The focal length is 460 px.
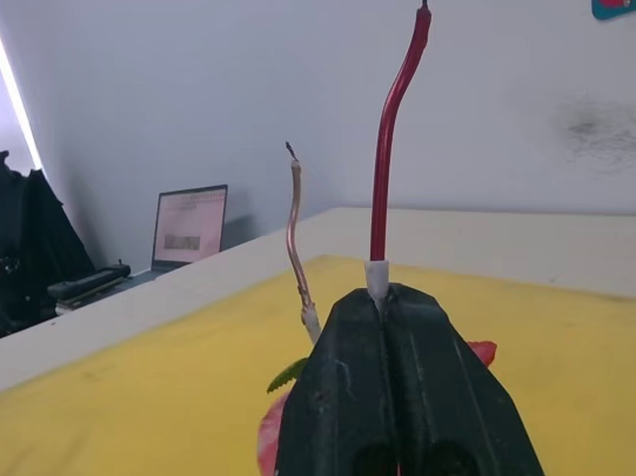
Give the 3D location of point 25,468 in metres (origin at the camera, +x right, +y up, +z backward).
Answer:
(-0.168, -0.133, -0.265)

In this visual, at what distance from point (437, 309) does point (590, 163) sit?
579mm

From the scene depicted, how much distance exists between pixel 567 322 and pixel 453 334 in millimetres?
274

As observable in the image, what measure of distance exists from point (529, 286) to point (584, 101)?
0.307m

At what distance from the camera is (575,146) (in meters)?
0.561

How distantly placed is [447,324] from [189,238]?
117.5 cm

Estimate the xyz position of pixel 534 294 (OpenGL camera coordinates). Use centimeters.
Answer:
(17.1, -4.5, -35.2)

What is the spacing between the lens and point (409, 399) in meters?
0.063

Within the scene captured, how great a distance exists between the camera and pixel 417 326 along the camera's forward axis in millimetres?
75

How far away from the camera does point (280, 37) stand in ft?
2.945

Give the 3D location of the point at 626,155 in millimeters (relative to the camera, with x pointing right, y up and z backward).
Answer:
(364, 98, -521)

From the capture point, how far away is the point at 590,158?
1.806 ft

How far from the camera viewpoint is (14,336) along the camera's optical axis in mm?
560

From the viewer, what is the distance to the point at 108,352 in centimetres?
41.7

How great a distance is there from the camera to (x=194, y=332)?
0.417 meters

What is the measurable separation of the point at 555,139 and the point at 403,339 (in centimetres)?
60.1

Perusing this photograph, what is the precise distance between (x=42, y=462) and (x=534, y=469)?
0.301 meters

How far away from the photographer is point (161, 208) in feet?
4.393
